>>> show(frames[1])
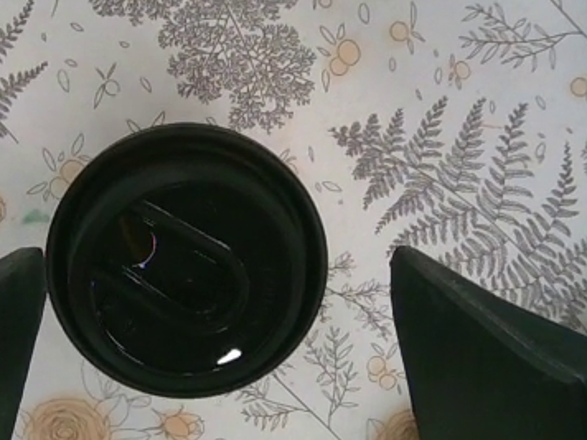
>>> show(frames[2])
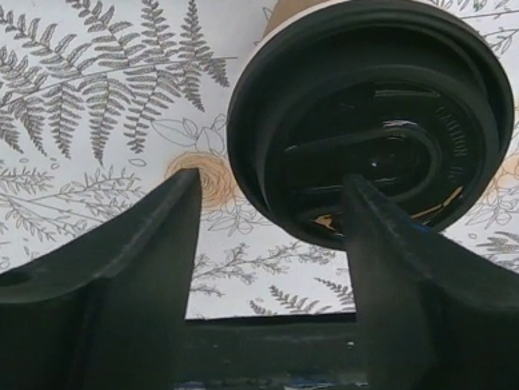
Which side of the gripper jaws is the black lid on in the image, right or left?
Right.
